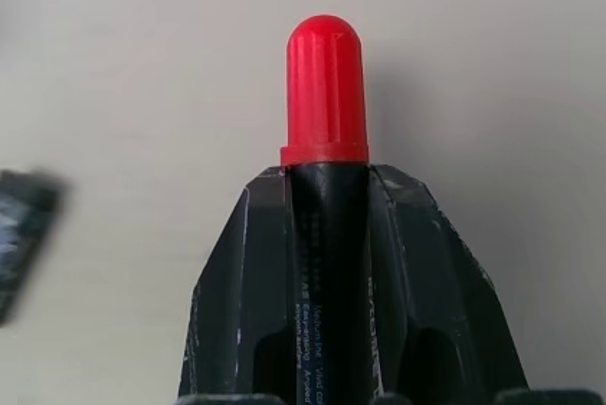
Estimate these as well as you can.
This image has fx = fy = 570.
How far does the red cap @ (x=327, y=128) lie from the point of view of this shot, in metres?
About 0.116 metres
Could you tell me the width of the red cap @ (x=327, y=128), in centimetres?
About 1.6 centimetres
